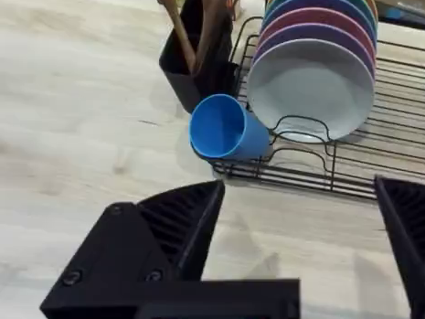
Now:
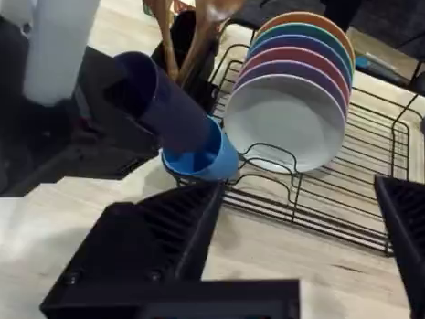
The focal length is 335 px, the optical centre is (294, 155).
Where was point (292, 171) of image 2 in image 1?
[325, 140]
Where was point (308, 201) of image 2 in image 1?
[346, 168]
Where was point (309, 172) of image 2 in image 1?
[343, 138]
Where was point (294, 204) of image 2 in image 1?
[331, 173]
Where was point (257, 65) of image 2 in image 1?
[272, 34]
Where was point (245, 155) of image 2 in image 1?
[275, 130]
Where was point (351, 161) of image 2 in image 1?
[387, 120]
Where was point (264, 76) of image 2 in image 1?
[280, 44]
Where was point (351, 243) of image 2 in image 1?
hidden
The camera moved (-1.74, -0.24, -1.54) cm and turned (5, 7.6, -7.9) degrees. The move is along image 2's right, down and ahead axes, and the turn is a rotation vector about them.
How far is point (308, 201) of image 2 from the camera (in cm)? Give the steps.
In image 1: (346, 168)
Lens distortion: small
With the camera's turn undone = (346, 168) rotated by (-5, -7.6, 7.9) degrees = (297, 201)
Parallax in x = 297 - 308 = -11 px
Pixels from centre = 297 - 294 = 3 px
Depth = (focal length * move right - pixels from centre * move ahead) / parallax = (335 * (-1.74) - 3 * (-1.54)) / (-11) = (-582.9 - (-4.62)) / (-11) = -578.28 / (-11) = 52.6 cm
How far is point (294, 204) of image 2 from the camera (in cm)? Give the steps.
In image 1: (331, 173)
Lens distortion: small
With the camera's turn undone = (331, 173) rotated by (-5, -7.6, 7.9) degrees = (282, 204)
Parallax in x = 282 - 294 = -12 px
Pixels from centre = 282 - 294 = -12 px
Depth = (focal length * move right - pixels from centre * move ahead) / parallax = (335 * (-1.74) - (-12) * (-1.54)) / (-12) = (-582.9 - 18.48) / (-12) = -601.38 / (-12) = 50.1 cm
